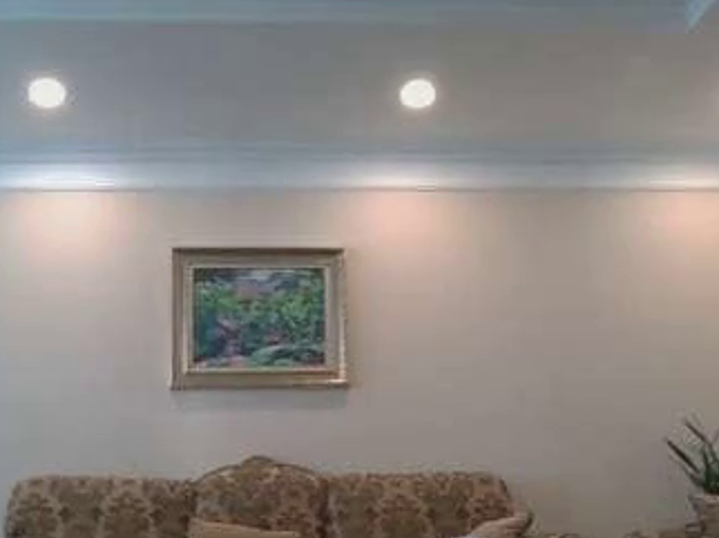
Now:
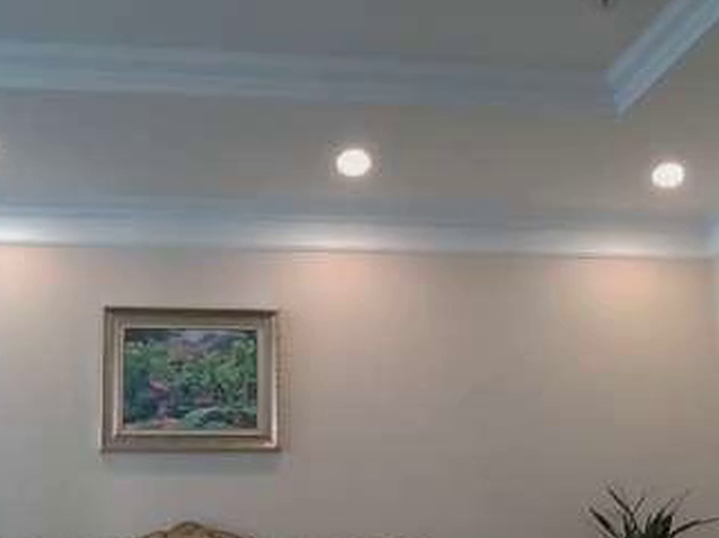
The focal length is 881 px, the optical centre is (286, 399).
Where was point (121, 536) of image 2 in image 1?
[193, 469]
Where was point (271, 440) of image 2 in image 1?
[339, 376]
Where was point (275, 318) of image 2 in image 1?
[342, 256]
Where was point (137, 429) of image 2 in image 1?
[206, 367]
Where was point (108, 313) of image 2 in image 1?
[177, 254]
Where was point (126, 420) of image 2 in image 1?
[195, 358]
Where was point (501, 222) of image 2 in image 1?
[569, 156]
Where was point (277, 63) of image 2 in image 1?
out of view
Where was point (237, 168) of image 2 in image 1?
[302, 104]
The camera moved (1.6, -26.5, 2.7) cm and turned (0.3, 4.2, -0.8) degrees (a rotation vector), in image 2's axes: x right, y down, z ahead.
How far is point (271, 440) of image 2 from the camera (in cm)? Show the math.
Match in image 1: (339, 376)
Lens distortion: small
With the camera's turn undone = (339, 376) rotated by (-0.3, -4.2, 0.8) degrees = (275, 381)
Parallax in y = 381 − 440 = -59 px
Pixels from centre = 381 − 399 = -18 px
Depth = (focal length × move down − pixels from centre × move ahead) / parallax = (881 × (-26.5) − (-18) × 2.7) / (-59) = (-23346.5 − (-48.6)) / (-59) = -23297.9 / (-59) = 394.9 cm
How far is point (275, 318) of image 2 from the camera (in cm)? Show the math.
Match in image 1: (342, 256)
Lens distortion: small
With the camera's turn undone = (342, 256) rotated by (-0.3, -4.2, 0.8) degrees = (279, 261)
Parallax in y = 261 − 318 = -57 px
Pixels from centre = 261 − 399 = -138 px
Depth = (focal length × move down − pixels from centre × move ahead) / parallax = (881 × (-26.5) − (-138) × 2.7) / (-57) = (-23346.5 − (-372.6)) / (-57) = -22973.9 / (-57) = 403.1 cm
